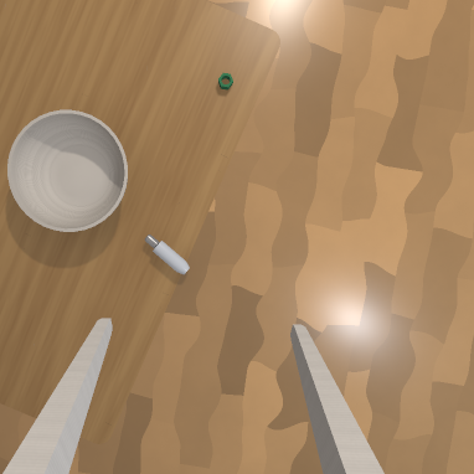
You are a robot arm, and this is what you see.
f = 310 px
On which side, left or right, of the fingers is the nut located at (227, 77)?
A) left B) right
B

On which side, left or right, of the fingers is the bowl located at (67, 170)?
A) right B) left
B

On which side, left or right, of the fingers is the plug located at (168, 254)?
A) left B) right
A

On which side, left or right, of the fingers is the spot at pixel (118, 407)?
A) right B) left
B

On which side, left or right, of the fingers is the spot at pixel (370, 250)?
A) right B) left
A

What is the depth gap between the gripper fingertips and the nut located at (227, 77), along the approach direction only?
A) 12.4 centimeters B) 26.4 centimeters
B

